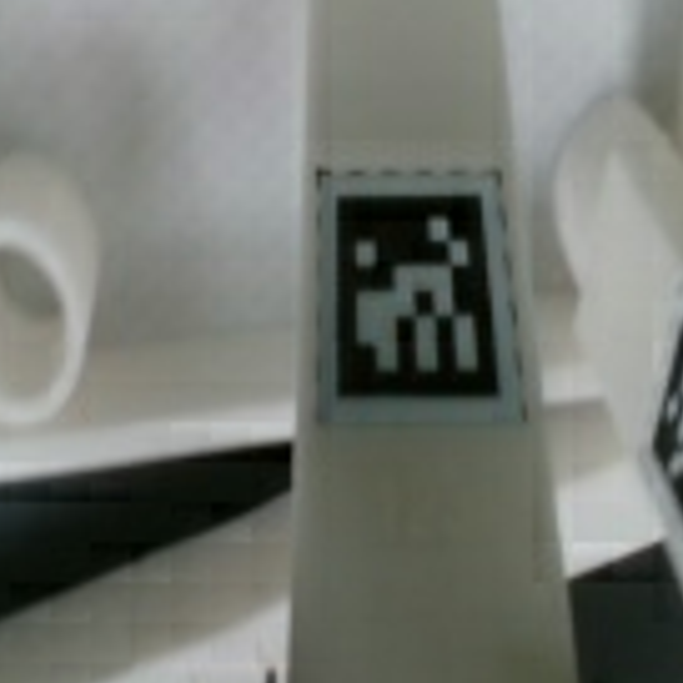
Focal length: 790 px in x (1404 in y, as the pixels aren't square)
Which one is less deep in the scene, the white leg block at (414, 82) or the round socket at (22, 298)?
the white leg block

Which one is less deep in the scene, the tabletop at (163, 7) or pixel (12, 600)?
the tabletop at (163, 7)

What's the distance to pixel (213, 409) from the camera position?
21.1 cm

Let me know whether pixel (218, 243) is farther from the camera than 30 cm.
no

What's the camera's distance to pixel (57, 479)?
24.6 cm

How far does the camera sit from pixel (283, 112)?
21.8 cm

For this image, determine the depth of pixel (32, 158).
21.4 cm

